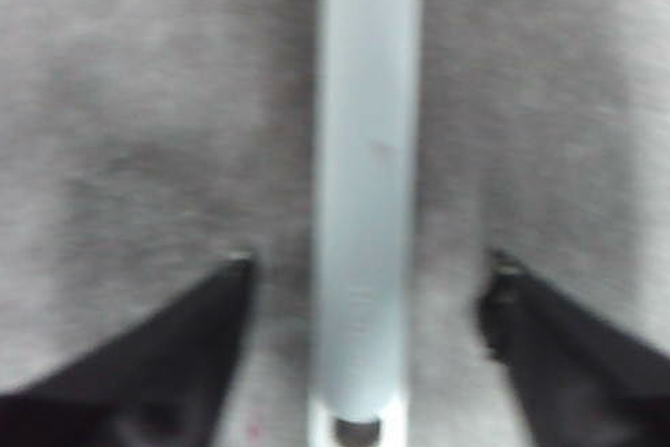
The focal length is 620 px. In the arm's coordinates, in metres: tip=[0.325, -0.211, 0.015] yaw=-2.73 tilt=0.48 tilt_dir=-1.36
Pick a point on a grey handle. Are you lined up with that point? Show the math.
Grey handle: at (363, 162)
Spot straight below the gripper: (370, 273)
Gap right in the image ≈ -0.002 m
Gap up in the image ≈ 0.023 m
Image right, in the arm's axes = (cos(yaw), sin(yaw)) = (cos(-2.73), sin(-2.73)) = (-0.916, -0.400)
Image up, in the arm's axes = (-sin(yaw), cos(yaw)) = (0.400, -0.916)
Move = gap right × image right + gap up × image up = -0.002 × (-0.916, -0.400) + 0.023 × (0.400, -0.916) = (0.011, -0.020) m
Goal = tip + move = (0.325, -0.211) + (0.011, -0.020) = (0.336, -0.231) m
Distance to move = √(0.011² + (-0.020)²) = 0.023 m
Lined up (within 0.02 m)? 0.023 ≥ 0.02, so no
